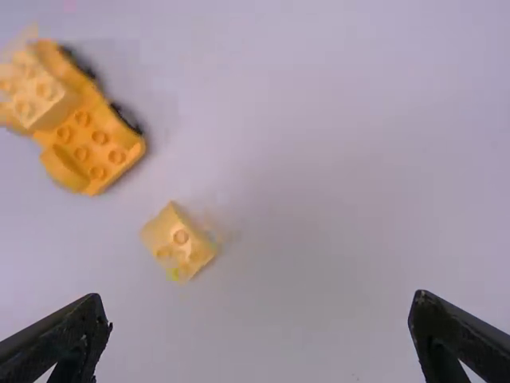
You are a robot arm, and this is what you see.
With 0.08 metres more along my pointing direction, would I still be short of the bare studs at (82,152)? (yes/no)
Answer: yes
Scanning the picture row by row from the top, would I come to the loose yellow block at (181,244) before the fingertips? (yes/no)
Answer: yes
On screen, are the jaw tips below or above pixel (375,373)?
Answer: above
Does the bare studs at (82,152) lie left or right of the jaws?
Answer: left
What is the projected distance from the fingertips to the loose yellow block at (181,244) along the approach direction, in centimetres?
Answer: roughly 9 centimetres
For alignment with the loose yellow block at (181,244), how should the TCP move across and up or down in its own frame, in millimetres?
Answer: left by 49 millimetres / down by 42 millimetres
